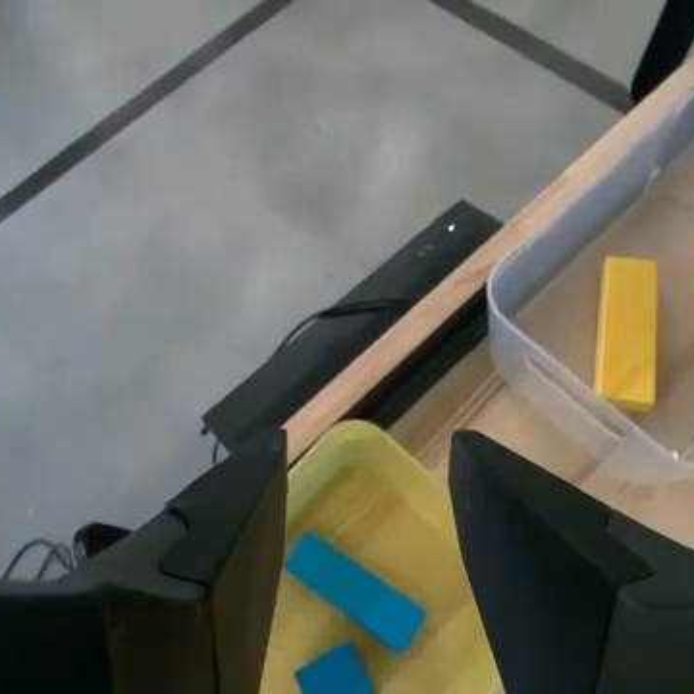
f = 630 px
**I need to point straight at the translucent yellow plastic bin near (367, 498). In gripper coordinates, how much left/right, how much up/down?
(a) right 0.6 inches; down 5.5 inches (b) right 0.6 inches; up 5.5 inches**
a

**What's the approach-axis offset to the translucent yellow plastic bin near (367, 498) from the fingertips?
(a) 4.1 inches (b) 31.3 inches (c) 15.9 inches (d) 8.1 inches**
d

